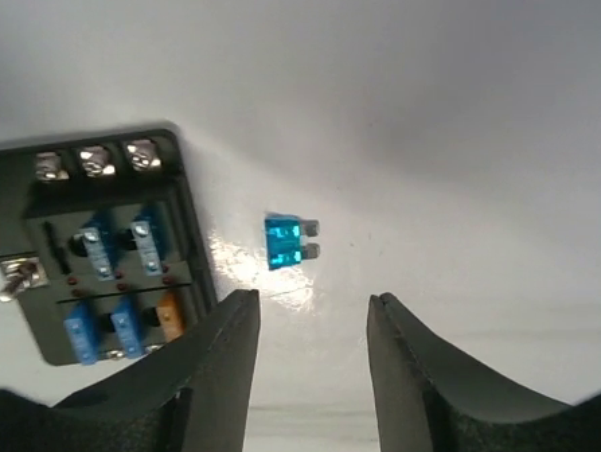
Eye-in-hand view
Range to the surface at (362, 396)? Tell me briefly. -> 224 mm or so.
Range to the surface at (242, 421)? Tell me briefly. -> 121 mm or so.
Range to the surface at (233, 26)? Tell me briefly. -> 155 mm or so.
Range to the surface at (455, 67)? Tell me briefly. -> 162 mm or so.
Range to the surface at (480, 405)? Tell me briefly. -> 69 mm or so.
Range to the surface at (129, 264)? Tell me briefly. -> 164 mm or so.
What's the camera's distance to the surface at (78, 128)? Tell me briefly. -> Somewhere near 168 mm.
Distance from the surface at (455, 67) to the surface at (129, 264)? Tell me briefly. -> That's roughly 117 mm.
